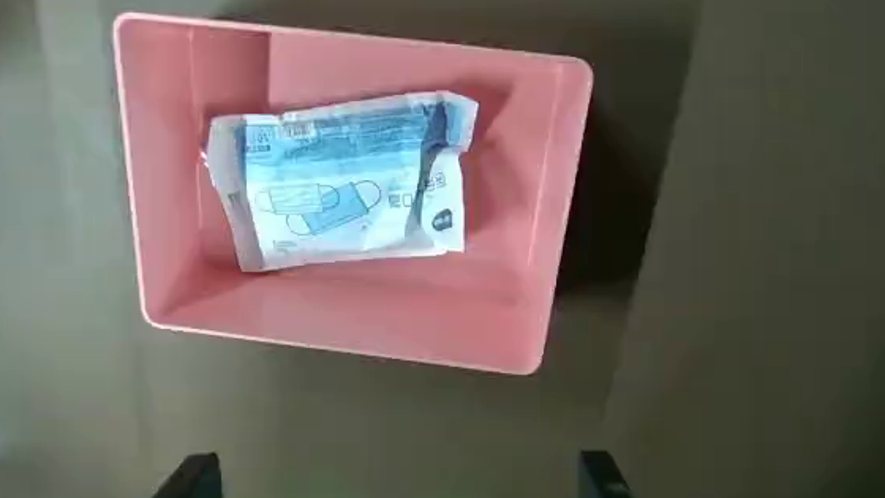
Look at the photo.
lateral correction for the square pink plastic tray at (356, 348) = Left.
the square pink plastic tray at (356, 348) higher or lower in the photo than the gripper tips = Higher.
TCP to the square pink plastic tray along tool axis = 0.32 m.
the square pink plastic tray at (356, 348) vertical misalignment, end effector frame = Down 0.07 m.
